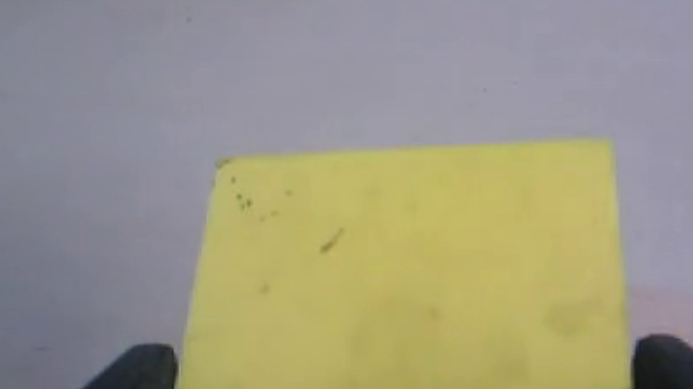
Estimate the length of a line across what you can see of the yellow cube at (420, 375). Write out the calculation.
Physical span ≈ 5.8 cm
Endpoints: (179, 375), (629, 375)
Span in the image = 629 − 179 = 450 px
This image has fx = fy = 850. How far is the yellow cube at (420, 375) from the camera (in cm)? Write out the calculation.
Depth = focal length × physical span ÷ span in the image = 850 × 5.8 ÷ 450 = 11.0 cm
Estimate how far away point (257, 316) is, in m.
0.116
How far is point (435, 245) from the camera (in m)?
0.116
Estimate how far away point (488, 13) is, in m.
0.422
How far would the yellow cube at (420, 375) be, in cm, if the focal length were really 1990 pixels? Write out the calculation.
Depth = focal length × physical span ÷ span in the image = 1990 × 5.8 ÷ 450 = 25.6 cm
